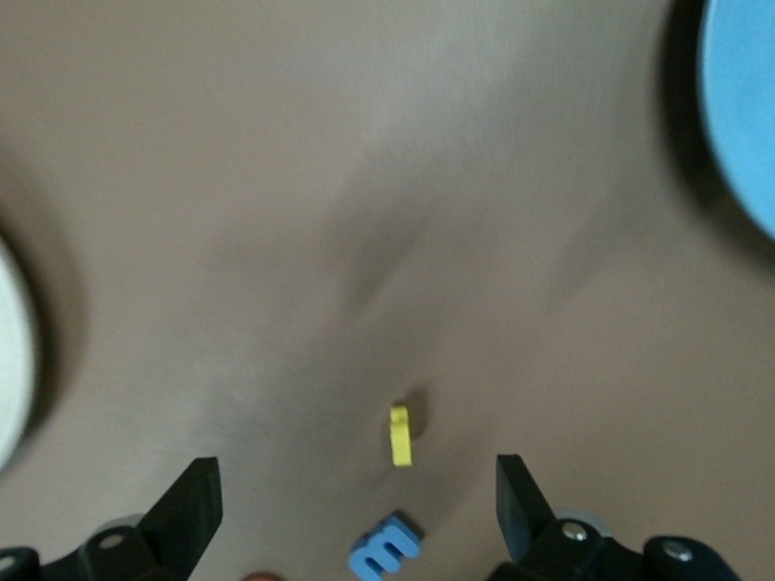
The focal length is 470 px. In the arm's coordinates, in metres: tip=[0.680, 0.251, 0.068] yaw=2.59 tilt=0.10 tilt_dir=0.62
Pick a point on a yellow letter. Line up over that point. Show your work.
Yellow letter: pixel (402, 436)
Spot straight below the gripper: (372, 381)
Error right in the picture ≈ 0.015 m
Error up in the picture ≈ -0.018 m
Picture right, in the arm's axes = (cos(yaw), sin(yaw)) = (cos(2.59), sin(2.59)) = (-0.852, 0.524)
Picture up, in the arm's axes = (-sin(yaw), cos(yaw)) = (-0.524, -0.852)
Move = error right × picture right + error up × picture up = 0.015 × (-0.852, 0.524) + (-0.018) × (-0.524, -0.852) = (-0.003, 0.023) m
Target = tip + move = (0.680, 0.251) + (-0.003, 0.023) = (0.677, 0.274) m
Length of the move = √((-0.003)² + 0.023²) = 0.023 m
Already lined up (within 0.02 m)? 0.023 ≥ 0.02, so no
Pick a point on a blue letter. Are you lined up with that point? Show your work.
Blue letter: pixel (388, 547)
Spot straight below the gripper: (372, 381)
Error right in the picture ≈ 0.006 m
Error up in the picture ≈ -0.092 m
Picture right, in the arm's axes = (cos(yaw), sin(yaw)) = (cos(2.59), sin(2.59)) = (-0.852, 0.524)
Picture up, in the arm's axes = (-sin(yaw), cos(yaw)) = (-0.524, -0.852)
Move = error right × picture right + error up × picture up = 0.006 × (-0.852, 0.524) + (-0.092) × (-0.524, -0.852) = (0.043, 0.082) m
Target = tip + move = (0.680, 0.251) + (0.043, 0.082) = (0.723, 0.333) m
Length of the move = √(0.043² + 0.082²) = 0.093 m
Lined up (within 0.02 m)? 0.093 ≥ 0.02, so no
